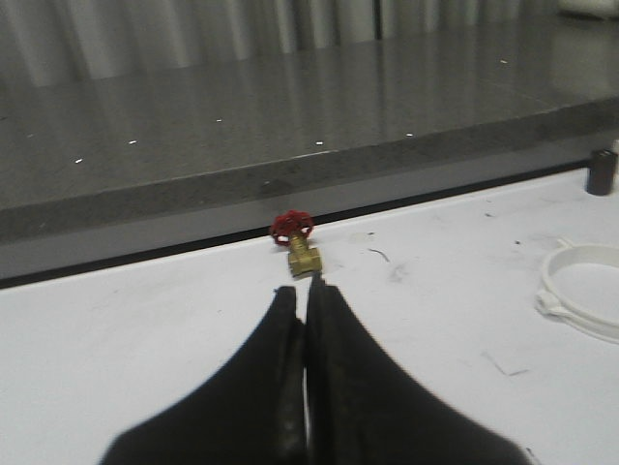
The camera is 30 cm above the table.
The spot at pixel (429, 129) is 9 cm above the table.
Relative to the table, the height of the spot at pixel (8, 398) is 0 cm.
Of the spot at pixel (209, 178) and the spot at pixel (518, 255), the spot at pixel (518, 255) is lower.
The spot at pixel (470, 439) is 24 cm above the table.
